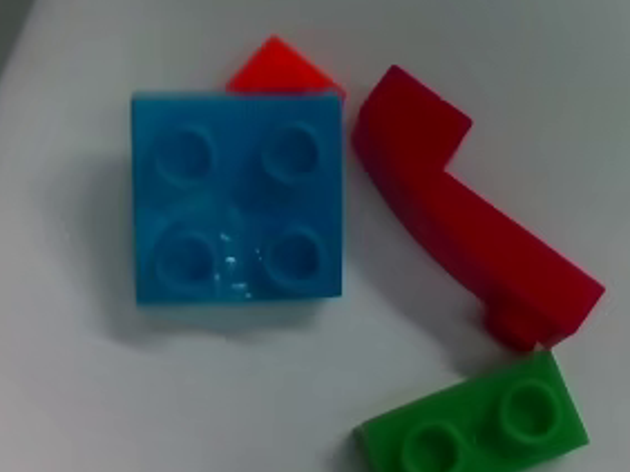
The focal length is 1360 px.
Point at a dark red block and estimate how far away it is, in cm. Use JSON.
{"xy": [539, 298], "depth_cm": 20.2}
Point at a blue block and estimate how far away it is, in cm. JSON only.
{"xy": [237, 175], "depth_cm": 19.8}
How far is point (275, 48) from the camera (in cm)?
21.4
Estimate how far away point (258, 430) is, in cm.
20.4
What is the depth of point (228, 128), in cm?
19.7
